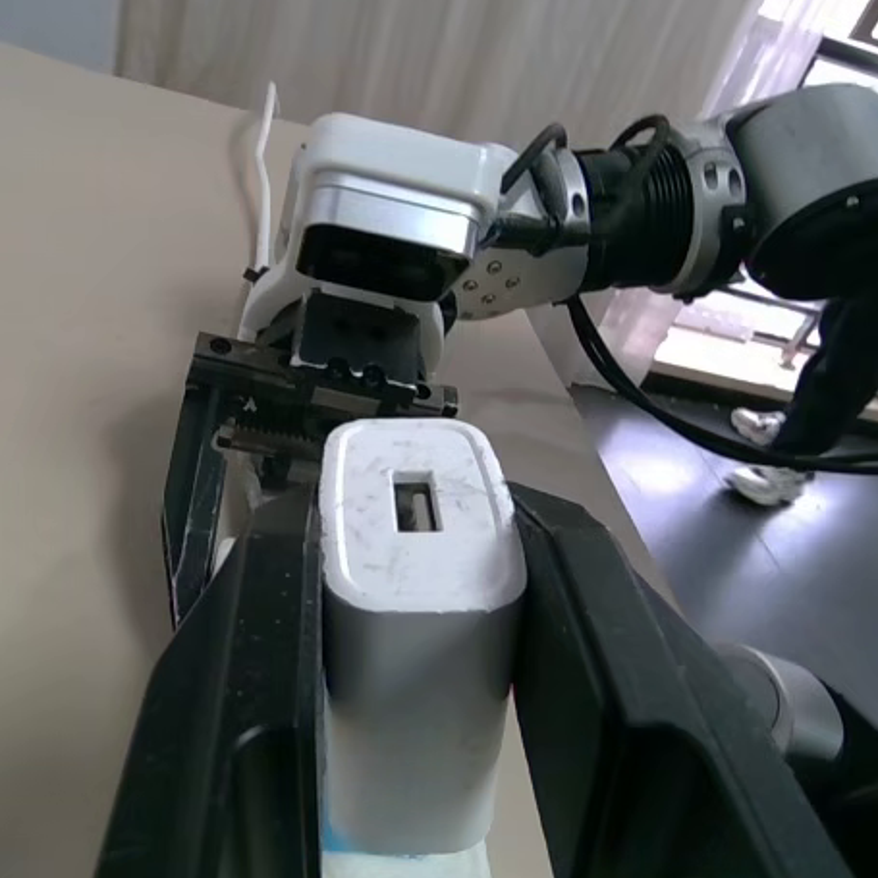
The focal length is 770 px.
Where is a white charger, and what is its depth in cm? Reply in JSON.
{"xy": [413, 645], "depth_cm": 8.0}
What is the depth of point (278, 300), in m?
0.223
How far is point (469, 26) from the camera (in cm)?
148.9
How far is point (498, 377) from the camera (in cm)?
36.0
